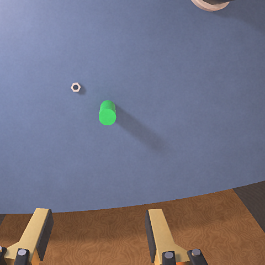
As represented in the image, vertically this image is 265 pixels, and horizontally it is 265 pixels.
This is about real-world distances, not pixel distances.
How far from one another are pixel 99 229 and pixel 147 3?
752 mm

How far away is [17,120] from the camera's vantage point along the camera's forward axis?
1.389 feet

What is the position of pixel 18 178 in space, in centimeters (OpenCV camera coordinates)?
(-26.2, 10.8, 47.2)

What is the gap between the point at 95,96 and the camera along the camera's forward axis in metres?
0.423

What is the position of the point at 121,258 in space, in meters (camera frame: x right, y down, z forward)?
(-0.031, 0.410, 0.662)

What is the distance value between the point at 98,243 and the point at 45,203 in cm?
32.8

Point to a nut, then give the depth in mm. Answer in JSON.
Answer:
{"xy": [74, 89], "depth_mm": 408}

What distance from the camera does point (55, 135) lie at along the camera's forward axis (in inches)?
17.44

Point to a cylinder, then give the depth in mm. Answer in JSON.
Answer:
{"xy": [107, 112], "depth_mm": 370}

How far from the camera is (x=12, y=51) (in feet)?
1.222

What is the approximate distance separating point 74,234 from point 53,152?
0.469m

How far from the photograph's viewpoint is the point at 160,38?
1.293 ft

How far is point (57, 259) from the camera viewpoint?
657 millimetres

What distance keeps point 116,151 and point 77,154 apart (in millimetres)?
83

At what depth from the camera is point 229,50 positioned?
0.412m

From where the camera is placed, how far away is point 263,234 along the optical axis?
2.156 feet
